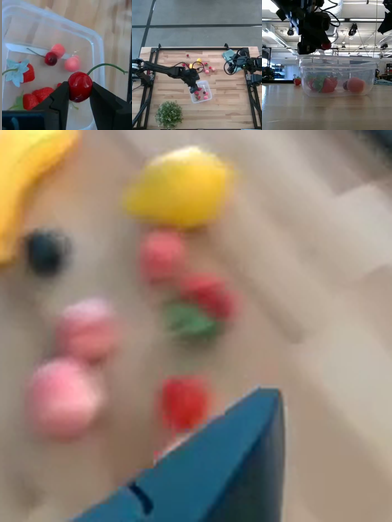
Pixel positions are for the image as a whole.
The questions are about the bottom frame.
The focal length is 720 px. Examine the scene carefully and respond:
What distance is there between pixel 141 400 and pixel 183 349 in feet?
0.113

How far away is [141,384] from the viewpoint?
370mm

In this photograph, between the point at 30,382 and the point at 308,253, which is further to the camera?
the point at 308,253

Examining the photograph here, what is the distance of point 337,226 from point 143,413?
0.522 ft

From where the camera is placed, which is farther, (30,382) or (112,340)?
(112,340)

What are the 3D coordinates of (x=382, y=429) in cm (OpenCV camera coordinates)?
(9.2, 5.2, 35.5)

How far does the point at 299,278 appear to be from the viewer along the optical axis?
405 mm

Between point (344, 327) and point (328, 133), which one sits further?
point (328, 133)

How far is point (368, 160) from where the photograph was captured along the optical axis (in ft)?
1.491

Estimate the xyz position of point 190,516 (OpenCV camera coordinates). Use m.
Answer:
(0.000, 0.017, 0.070)

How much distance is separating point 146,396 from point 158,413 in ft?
0.039

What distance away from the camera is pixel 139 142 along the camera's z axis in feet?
1.507

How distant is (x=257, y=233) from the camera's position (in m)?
0.421

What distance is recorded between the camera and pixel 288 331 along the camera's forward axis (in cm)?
38.6

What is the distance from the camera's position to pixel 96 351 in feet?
1.203

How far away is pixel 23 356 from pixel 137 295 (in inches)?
2.46

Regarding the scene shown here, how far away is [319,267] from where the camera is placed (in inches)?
16.11
